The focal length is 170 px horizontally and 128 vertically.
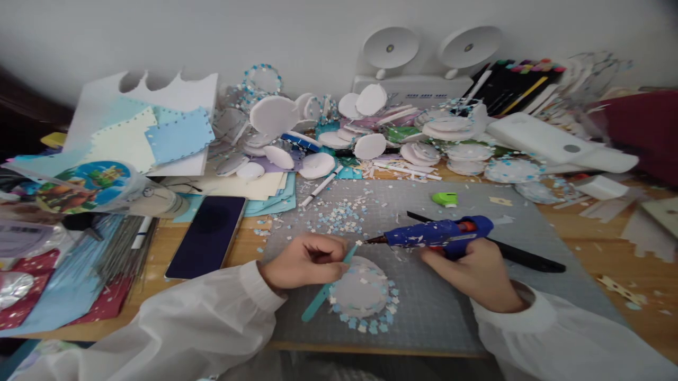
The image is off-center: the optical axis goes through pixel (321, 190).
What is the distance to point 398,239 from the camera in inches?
6.70

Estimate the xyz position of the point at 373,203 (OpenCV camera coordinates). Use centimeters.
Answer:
(9.1, 3.1, 29.6)

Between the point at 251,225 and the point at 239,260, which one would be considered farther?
the point at 251,225

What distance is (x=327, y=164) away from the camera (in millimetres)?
317

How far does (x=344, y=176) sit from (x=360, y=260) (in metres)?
0.193

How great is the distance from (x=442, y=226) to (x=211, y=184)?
1.182 ft

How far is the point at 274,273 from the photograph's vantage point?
0.592 ft

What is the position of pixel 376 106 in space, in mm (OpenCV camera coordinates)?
(104, -208, 316)

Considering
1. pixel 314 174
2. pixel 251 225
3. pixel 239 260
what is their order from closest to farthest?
1. pixel 239 260
2. pixel 251 225
3. pixel 314 174

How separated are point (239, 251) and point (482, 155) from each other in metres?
0.443

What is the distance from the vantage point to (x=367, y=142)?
311 mm

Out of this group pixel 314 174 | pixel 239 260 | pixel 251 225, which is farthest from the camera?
pixel 314 174

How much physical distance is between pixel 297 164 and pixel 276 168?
44mm

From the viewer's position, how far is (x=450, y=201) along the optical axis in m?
0.273

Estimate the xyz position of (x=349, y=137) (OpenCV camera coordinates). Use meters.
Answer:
(0.060, -0.151, 0.365)

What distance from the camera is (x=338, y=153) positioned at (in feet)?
1.105

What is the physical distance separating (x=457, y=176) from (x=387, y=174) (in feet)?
0.452

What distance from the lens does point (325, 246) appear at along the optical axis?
7.50 inches

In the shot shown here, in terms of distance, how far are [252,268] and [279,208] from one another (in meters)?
0.124

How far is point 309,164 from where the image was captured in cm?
33.3

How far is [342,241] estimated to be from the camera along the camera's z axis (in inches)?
7.99

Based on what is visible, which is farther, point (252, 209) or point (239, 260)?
point (252, 209)
